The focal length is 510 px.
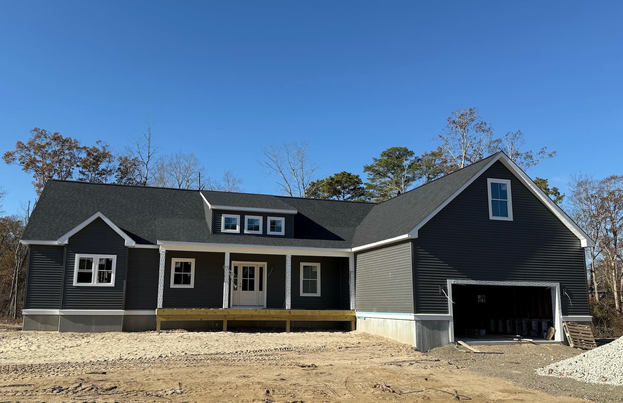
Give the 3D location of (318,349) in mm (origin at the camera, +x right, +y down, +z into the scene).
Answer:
(236, 4786, 16562)

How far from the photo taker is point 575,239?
1945 cm

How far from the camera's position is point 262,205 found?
2305 cm

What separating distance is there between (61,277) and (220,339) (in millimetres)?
6904

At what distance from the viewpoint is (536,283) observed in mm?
18594

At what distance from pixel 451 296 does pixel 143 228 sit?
12.7 meters

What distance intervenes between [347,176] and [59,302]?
31.9 metres

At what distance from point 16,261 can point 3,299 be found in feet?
8.36

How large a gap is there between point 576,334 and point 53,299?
747 inches

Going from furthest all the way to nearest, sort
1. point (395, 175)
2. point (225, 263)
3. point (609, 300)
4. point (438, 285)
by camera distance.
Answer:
point (395, 175), point (609, 300), point (225, 263), point (438, 285)

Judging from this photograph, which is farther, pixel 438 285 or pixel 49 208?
pixel 49 208

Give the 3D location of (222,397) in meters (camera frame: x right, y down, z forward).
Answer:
(-1.70, 3.71, 9.73)

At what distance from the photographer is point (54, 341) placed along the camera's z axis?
661 inches

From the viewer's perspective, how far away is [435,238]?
704 inches

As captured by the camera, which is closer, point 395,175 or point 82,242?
point 82,242

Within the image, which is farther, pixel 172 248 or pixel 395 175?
pixel 395 175

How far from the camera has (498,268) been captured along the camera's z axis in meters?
18.4

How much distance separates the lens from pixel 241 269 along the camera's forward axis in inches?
881

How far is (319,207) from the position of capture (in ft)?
86.7

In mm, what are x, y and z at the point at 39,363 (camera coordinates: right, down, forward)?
(-6900, 4110, 13023)

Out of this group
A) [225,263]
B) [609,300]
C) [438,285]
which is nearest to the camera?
[438,285]

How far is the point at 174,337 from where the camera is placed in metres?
17.8

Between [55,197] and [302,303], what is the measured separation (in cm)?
1169
